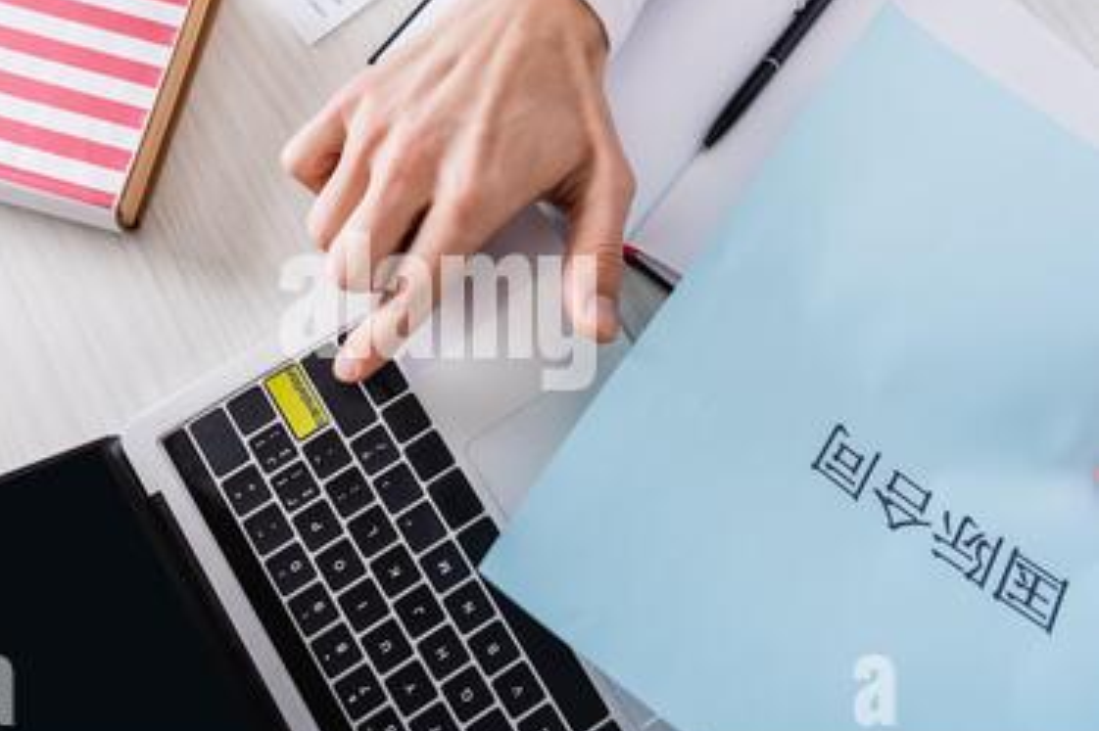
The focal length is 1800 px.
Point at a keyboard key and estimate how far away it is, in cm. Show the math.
Position in the image: (556, 670)
Opposite edges: (498, 594), (597, 723)
Span in the image = √((597 - 498)² + (723 - 594)²) = 163 px
Real span ≈ 6.6 cm
Distance from the camera = focal length × real span / span in the image = 1800 × 6.6 / 163 = 72.9 cm
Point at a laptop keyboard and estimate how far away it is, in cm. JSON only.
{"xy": [383, 573], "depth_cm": 73.2}
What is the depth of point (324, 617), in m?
0.731
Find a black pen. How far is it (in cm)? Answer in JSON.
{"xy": [786, 45], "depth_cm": 76.1}
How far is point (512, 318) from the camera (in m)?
0.752
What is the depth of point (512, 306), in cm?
75.3
